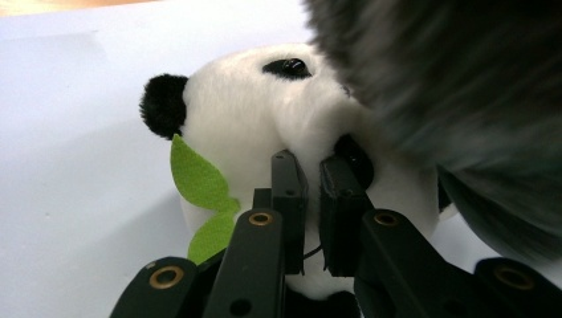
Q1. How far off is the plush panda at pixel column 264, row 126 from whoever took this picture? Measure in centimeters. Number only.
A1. 10.8

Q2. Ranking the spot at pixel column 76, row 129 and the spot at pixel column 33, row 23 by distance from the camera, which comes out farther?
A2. spot at pixel column 33, row 23

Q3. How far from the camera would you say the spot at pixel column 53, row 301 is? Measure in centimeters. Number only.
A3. 14.4

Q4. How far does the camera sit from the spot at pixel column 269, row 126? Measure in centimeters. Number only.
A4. 10.8

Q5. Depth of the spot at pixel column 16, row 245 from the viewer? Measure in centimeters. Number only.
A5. 15.3

